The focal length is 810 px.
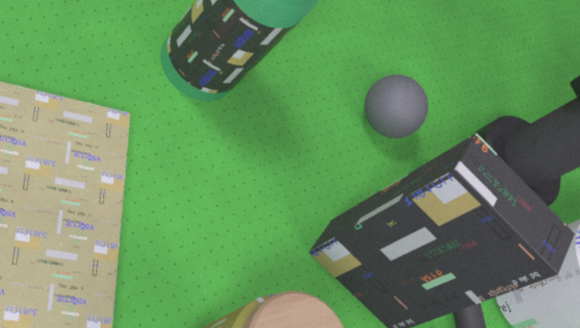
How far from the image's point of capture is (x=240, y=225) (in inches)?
24.59

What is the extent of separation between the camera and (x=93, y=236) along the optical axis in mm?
550

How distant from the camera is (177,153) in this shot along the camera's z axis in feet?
2.035

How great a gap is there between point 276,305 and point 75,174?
0.600ft

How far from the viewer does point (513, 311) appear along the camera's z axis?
0.711 meters

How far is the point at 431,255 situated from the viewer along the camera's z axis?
0.571 metres

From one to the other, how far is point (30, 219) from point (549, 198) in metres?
0.477

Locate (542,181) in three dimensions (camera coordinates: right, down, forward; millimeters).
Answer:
(235, 16, 751)

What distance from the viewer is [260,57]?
0.605 m

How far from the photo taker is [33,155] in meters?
0.550

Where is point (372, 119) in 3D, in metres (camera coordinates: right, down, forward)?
(0.072, -0.039, 0.707)

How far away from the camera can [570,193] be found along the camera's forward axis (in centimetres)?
84.4

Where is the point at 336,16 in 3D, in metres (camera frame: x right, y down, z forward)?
(0.044, -0.140, 0.767)

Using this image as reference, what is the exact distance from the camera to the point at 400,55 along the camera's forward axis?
791 mm
